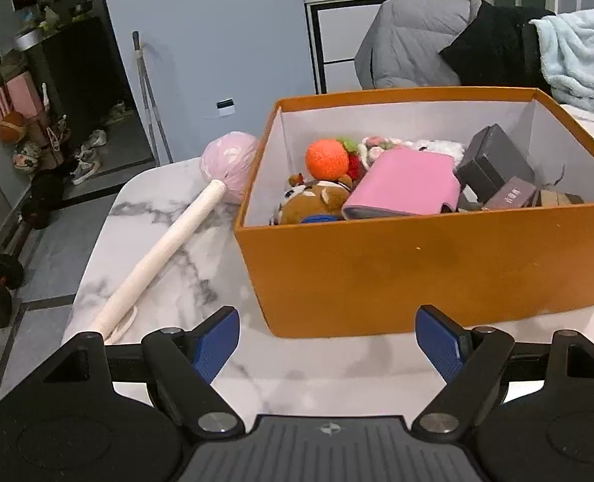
Which one's further back, the light blue blanket at column 588, row 56 or the orange box at column 431, row 269? Tell me briefly.
Probably the light blue blanket.
Which of these is closer to the viewer: the pink-headed massage mallet at column 168, row 248 or the point at column 187, row 2? Answer in a sentence.
The pink-headed massage mallet at column 168, row 248 sits closer.
depth from camera for the brown plush toy at column 312, row 205
Tell me briefly.
29.2 cm from the camera.
